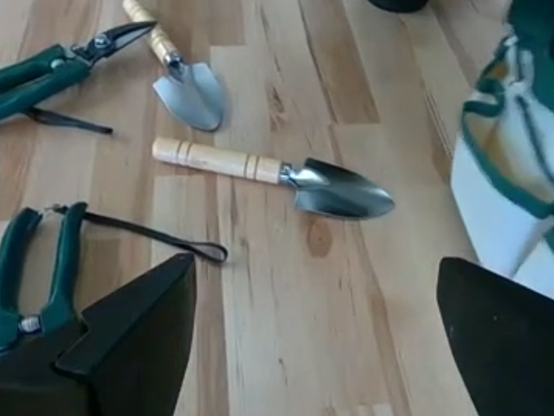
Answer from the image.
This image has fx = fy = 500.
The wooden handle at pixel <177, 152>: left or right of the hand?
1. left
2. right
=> 1
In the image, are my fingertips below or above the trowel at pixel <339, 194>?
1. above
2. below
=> 2
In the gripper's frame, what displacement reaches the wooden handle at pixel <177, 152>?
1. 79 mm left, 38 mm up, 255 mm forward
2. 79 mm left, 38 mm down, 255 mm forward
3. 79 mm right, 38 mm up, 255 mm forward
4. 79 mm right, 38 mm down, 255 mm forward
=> 2
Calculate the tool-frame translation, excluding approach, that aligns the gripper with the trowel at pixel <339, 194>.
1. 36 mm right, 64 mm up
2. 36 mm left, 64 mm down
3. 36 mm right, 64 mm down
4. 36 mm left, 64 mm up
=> 3
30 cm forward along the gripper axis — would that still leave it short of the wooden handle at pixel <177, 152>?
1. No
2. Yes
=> 1
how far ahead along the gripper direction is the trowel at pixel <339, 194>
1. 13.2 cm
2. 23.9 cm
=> 2
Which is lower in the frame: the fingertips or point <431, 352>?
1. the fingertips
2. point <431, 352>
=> 2
